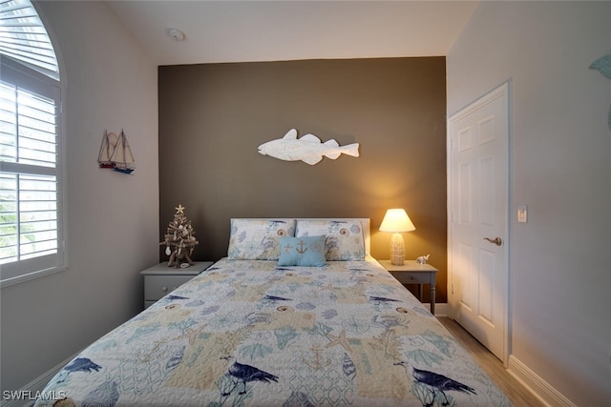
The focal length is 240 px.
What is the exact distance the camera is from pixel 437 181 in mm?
2584

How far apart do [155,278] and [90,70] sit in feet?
5.90

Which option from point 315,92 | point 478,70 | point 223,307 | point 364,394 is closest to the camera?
point 364,394

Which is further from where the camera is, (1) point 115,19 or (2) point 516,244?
(1) point 115,19

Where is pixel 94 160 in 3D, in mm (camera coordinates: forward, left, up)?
(1862, 1660, 337)

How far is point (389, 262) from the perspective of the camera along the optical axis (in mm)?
2469

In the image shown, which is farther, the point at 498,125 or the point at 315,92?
the point at 315,92

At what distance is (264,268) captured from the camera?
1996 mm

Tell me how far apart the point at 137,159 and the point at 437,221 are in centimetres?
320

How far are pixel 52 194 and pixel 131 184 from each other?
0.75 metres

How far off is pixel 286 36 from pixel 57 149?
6.77 ft

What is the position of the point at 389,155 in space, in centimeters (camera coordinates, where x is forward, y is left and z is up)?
(260, -93, 52)

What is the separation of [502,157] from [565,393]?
58.0 inches

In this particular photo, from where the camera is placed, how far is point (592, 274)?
120 centimetres

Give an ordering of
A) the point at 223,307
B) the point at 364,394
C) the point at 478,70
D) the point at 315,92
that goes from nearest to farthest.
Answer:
the point at 364,394 → the point at 223,307 → the point at 478,70 → the point at 315,92

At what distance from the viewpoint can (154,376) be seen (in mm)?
758

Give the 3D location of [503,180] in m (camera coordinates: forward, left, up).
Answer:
(1.76, -1.47, 0.17)

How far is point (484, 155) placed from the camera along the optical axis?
1.98m

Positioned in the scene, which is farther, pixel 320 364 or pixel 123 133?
pixel 123 133

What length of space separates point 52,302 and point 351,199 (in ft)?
8.23

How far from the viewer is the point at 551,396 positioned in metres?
1.39

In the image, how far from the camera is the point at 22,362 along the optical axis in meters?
1.37

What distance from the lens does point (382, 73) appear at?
2609 millimetres
